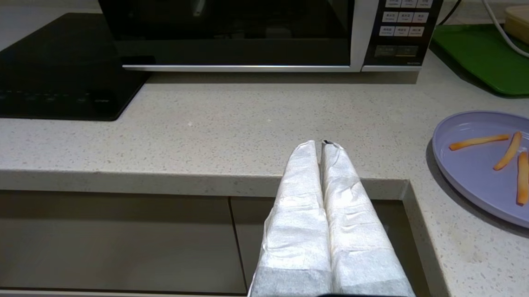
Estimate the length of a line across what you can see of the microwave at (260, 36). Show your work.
Actual span ≈ 47.3 cm
Opposite edges: (113, 36), (431, 36)
Apparent span = 431 − 113 = 318 px
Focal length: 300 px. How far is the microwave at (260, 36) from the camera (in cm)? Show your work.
Distance from the camera = focal length × actual span ÷ apparent span = 300 × 47.3 ÷ 318 = 44.6 cm
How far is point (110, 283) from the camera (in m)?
0.59
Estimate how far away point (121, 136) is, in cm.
40.7
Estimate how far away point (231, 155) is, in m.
0.38
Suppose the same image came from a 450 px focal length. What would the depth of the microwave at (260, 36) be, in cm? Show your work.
Distance from the camera = focal length × actual span ÷ apparent span = 450 × 47.3 ÷ 318 = 66.9 cm
